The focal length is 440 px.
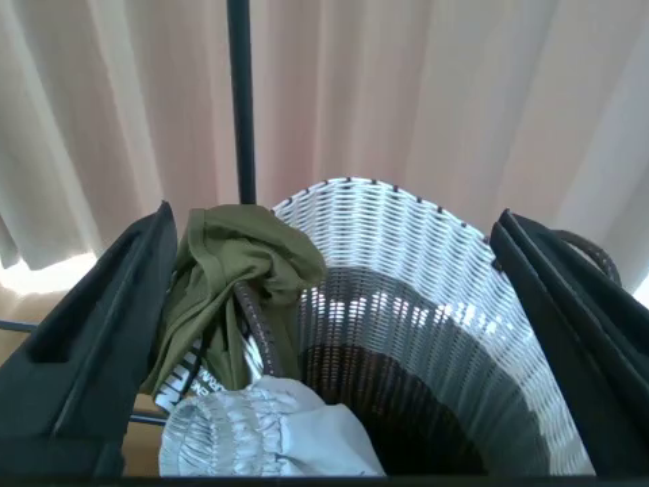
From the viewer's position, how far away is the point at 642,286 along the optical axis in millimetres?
912

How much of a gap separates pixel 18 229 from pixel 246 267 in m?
0.898

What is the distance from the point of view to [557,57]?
0.681 meters

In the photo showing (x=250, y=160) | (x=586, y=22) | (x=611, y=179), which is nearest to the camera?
(x=250, y=160)

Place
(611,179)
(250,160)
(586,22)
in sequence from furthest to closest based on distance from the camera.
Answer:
(611,179), (586,22), (250,160)

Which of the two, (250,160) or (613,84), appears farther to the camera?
(613,84)

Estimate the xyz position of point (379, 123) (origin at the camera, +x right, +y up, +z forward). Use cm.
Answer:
(9.6, 20.9, 76.4)

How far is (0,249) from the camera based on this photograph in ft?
3.188

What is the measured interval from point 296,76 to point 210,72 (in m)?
0.149

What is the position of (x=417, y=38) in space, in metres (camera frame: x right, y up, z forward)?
(0.143, 0.315, 0.673)

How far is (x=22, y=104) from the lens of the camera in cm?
77.2

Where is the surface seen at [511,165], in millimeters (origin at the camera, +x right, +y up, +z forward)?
(342, 142, 807)

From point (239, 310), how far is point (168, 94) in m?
0.574

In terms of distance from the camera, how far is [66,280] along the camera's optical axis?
1.003 m

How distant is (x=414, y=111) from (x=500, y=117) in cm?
14.6

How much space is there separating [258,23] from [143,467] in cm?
73.0

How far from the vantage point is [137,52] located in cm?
68.7

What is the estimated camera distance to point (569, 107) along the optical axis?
0.732 metres

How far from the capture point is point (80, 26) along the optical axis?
2.242 feet

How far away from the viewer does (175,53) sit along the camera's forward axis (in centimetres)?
70.3

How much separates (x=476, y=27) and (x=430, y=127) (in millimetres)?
169

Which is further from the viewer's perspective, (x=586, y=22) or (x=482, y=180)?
(x=482, y=180)

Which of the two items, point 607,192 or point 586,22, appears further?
point 607,192
